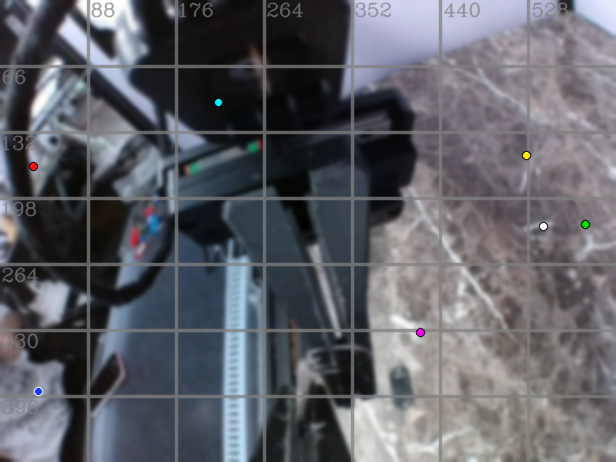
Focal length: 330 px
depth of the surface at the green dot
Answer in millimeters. About 278mm.
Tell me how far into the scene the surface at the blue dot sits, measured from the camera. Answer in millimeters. Approximately 631mm.
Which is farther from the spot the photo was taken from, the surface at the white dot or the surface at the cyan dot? I'd go with the surface at the white dot.
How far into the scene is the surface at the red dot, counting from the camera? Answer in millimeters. I'd say 2710mm.
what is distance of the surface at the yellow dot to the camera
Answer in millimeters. I'd estimate 361mm.
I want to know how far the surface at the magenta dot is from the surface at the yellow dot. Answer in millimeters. Around 275mm, point to point.
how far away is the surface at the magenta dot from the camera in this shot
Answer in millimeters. Approximately 332mm.
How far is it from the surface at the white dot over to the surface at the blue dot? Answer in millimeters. About 1129mm.
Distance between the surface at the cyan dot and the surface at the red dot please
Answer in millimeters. About 3942mm.
